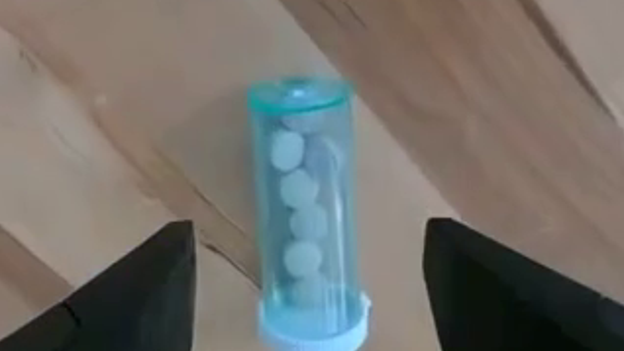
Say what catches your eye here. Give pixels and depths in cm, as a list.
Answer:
- green bottle [305,218]: 15.5 cm

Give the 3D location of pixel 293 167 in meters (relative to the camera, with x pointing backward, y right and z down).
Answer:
(-0.150, -0.005, -0.002)

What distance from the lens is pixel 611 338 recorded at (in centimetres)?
6.9

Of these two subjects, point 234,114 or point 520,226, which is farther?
point 520,226

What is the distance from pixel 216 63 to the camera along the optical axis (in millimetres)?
142

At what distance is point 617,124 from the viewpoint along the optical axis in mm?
161

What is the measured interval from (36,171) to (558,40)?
0.415ft

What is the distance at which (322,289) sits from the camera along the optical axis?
0.160 m

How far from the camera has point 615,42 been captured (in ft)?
0.497

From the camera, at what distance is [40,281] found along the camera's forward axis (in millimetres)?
161

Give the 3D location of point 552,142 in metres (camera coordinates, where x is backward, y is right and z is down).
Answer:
(-0.161, 0.058, -0.008)

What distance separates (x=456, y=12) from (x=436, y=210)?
5.0 centimetres

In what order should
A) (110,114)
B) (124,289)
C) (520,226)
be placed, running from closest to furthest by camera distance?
(124,289) → (110,114) → (520,226)

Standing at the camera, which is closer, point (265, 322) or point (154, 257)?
point (154, 257)

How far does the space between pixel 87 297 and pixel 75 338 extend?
0.034ft

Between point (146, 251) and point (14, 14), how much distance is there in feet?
0.245

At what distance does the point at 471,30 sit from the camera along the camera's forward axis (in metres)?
0.146

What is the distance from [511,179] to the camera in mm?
164
